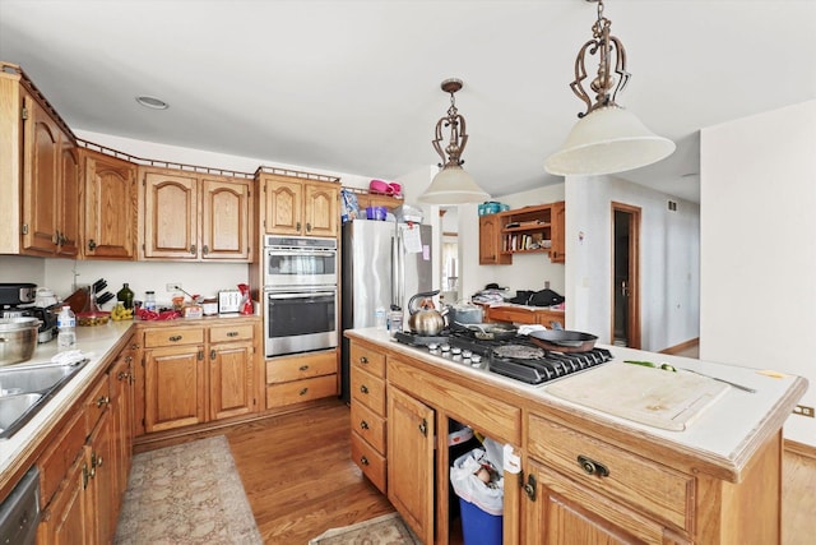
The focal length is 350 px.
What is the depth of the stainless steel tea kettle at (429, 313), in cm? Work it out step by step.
Opposite edges: (427, 291), (427, 336)
True size ≈ 22.1 cm
Size in pixels = 336 - 291 = 45 px
Depth = focal length × true size / size in pixels = 350 × 22.1 / 45 = 171.9 cm
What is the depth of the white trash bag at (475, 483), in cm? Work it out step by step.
Opposite edges: (488, 439), (488, 513)
True size ≈ 30.1 cm
Size in pixels = 513 - 439 = 74 px
Depth = focal length × true size / size in pixels = 350 × 30.1 / 74 = 142.4 cm
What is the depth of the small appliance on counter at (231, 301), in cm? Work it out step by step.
Opposite edges: (230, 289), (230, 313)
True size ≈ 22.0 cm
Size in pixels = 313 - 289 = 24 px
Depth = focal length × true size / size in pixels = 350 × 22.0 / 24 = 320.8 cm
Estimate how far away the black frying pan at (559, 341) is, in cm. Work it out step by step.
Opposite edges: (529, 336), (596, 343)
True size ≈ 27.5 cm
Size in pixels = √((596 - 529)² + (343 - 336)²) = 67 px
Depth = focal length × true size / size in pixels = 350 × 27.5 / 67 = 143.7 cm
